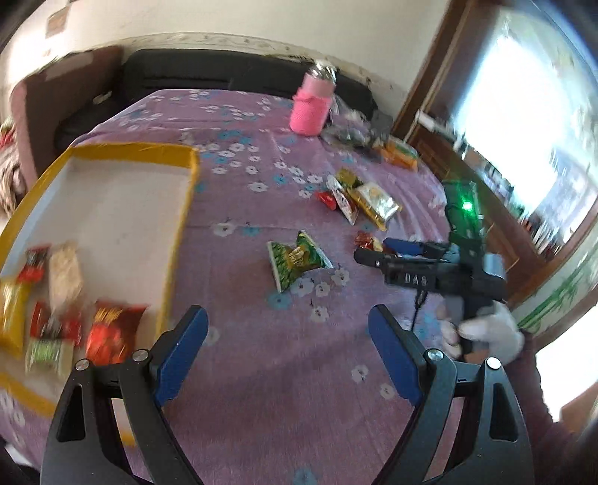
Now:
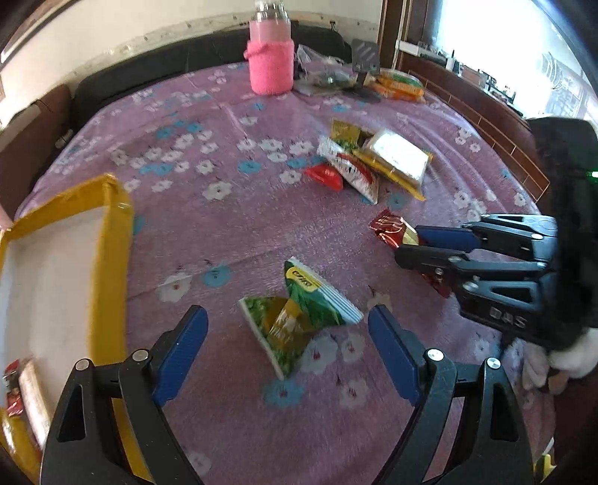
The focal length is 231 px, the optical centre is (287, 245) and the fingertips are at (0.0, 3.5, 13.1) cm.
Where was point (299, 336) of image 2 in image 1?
[297, 267]
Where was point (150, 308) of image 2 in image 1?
[204, 235]
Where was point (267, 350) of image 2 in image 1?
[276, 273]
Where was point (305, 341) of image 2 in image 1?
[298, 272]
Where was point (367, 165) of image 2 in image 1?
[354, 200]
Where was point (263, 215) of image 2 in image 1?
[284, 209]
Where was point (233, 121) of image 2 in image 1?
[274, 146]
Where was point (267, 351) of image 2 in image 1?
[275, 274]
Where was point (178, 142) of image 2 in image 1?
[232, 146]
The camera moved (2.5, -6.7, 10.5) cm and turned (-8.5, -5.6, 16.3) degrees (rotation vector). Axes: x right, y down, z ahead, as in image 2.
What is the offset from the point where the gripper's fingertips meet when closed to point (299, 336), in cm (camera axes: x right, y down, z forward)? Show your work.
Same point in image 1: (297, 267)
Lens distortion: small
Without the rotation = (297, 267) rotated by (8.5, 5.6, -16.3) degrees = (320, 226)
Disparity in y = 226 − 336 = -110 px
Pixels from centre = 226 − 245 = -19 px
Depth = (focal length × move down − pixels from centre × move ahead) ÷ disparity = (231 × (-6.7) − (-19) × 10.5) ÷ (-110) = (-1547.7 − (-199.5)) ÷ (-110) = -1348.2 ÷ (-110) = 12.3 cm
Right of the camera ≈ 0.7 cm
Down from the camera ≈ 5.2 cm
From the fingertips = (right, down, depth) − fingertips = (0.7, 5.2, 12.3) − (0.0, 3.5, 13.1) = (0.7, 1.7, -0.8) cm
Between the fingers? maybe
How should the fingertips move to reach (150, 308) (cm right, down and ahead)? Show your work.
Same point in image 1: (204, 235)
Lens distortion: too large to triangulate
Estimated depth ≈ 13.6 cm
Right of the camera ≈ -9.6 cm
Down from the camera ≈ 4.4 cm
From the fingertips = (right, down, depth) − fingertips = (-9.6, 4.4, 13.6) − (0.0, 3.5, 13.1) = (-9.6, 0.9, 0.5) cm
Between the fingers? no
